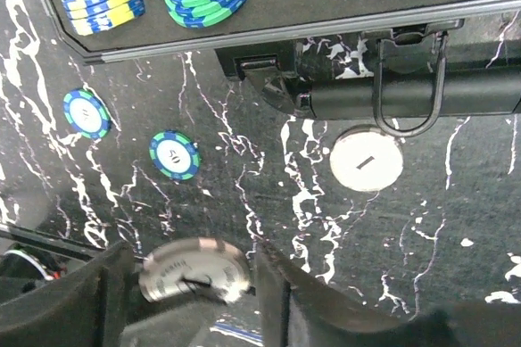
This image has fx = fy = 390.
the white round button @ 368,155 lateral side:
Right.
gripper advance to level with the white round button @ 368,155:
8.0 cm.
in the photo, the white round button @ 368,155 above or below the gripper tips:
Above.
